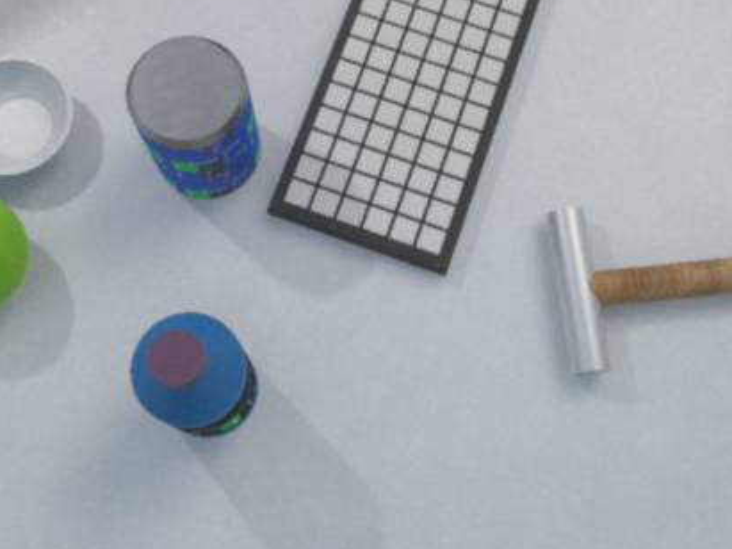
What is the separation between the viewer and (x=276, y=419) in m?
0.67

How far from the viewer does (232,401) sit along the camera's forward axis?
56.9cm

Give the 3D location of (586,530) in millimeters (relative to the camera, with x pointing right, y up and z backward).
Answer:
(142, -164, -657)

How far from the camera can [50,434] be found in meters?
0.66

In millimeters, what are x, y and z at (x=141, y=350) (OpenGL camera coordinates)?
(-125, -42, -565)

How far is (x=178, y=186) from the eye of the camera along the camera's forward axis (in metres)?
0.68

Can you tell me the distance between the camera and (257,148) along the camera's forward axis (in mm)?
682

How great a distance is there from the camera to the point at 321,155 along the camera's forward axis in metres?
0.69

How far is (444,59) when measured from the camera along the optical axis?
0.71 m

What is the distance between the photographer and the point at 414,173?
69.0cm

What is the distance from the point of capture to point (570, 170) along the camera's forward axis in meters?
0.71
